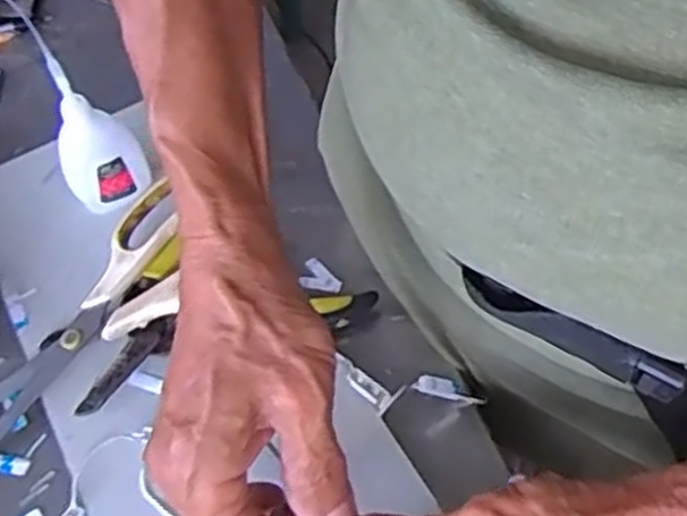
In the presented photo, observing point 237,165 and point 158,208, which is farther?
point 158,208

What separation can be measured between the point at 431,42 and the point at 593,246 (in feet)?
0.274

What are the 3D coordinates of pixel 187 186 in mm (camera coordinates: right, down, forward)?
(-61, -30, 343)

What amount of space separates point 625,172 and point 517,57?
47mm

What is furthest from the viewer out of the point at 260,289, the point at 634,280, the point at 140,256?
the point at 140,256

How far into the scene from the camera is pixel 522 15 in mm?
242

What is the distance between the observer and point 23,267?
51.3 cm

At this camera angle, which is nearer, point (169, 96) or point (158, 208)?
point (169, 96)

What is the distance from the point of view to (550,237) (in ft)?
0.879

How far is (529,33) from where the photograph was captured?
0.796 ft

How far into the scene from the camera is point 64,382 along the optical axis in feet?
1.523

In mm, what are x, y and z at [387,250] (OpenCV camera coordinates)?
(23, -5, 426)

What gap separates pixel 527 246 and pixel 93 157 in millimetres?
310

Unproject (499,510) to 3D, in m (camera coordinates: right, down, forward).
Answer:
(0.054, 0.085, 0.296)

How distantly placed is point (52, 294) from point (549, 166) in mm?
344

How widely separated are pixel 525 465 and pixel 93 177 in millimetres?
295

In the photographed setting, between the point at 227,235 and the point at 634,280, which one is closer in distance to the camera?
the point at 634,280

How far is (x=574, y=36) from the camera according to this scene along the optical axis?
0.237 metres

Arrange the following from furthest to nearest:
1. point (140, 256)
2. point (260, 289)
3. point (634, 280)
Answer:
point (140, 256), point (260, 289), point (634, 280)

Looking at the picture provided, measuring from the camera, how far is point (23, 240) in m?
0.524

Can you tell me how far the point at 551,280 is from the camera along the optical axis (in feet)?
0.915

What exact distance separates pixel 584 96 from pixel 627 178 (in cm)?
3.3

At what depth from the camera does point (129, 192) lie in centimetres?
52.7
